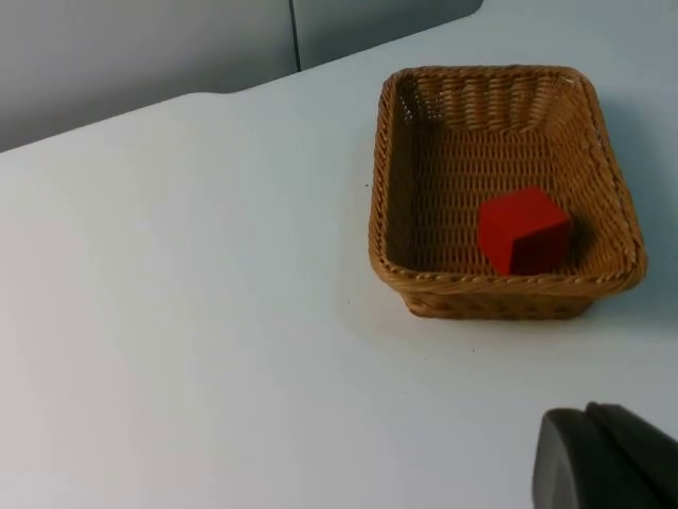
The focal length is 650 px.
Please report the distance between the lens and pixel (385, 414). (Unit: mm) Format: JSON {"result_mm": 464}
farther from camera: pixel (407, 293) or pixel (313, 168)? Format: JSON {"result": "pixel (313, 168)"}
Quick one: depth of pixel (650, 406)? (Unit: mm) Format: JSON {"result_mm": 457}
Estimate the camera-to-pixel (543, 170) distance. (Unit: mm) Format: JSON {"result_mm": 622}
